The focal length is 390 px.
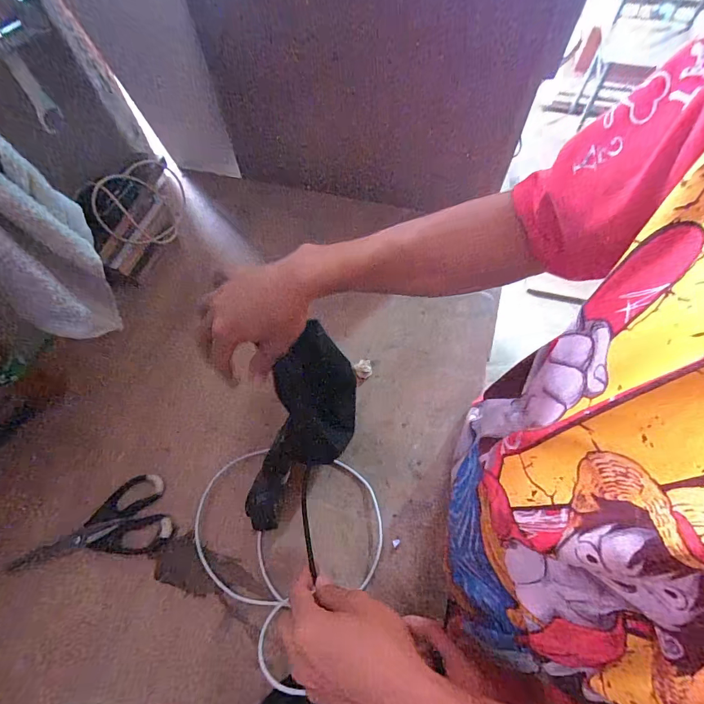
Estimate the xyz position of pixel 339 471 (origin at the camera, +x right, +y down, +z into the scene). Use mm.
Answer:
(-19, 167, 542)

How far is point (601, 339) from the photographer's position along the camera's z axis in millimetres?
288

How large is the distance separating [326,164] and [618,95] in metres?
2.143

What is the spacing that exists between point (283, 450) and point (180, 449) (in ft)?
0.610

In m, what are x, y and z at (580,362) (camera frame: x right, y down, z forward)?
(0.172, 0.009, 0.305)

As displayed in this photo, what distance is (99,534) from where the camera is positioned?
507 millimetres

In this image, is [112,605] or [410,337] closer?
[112,605]

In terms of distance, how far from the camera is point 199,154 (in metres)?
0.842

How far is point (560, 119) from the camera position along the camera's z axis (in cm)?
231.6

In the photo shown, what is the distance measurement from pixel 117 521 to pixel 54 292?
31.3 cm

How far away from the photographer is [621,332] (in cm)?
26.8

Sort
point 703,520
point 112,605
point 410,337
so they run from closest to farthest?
point 703,520 → point 112,605 → point 410,337

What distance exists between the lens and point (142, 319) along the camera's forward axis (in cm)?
64.0

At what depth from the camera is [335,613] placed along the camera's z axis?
0.304 m

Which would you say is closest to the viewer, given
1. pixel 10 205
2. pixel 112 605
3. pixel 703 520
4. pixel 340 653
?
pixel 703 520

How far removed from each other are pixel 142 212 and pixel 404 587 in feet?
2.436

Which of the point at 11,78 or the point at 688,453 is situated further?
the point at 11,78

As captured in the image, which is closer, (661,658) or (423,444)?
(661,658)

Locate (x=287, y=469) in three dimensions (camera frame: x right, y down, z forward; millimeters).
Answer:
(-79, 144, 471)

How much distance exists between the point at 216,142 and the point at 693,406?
34.67 inches

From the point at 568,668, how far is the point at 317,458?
0.302m

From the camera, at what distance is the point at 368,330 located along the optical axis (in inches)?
25.63

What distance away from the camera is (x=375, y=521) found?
0.514 m
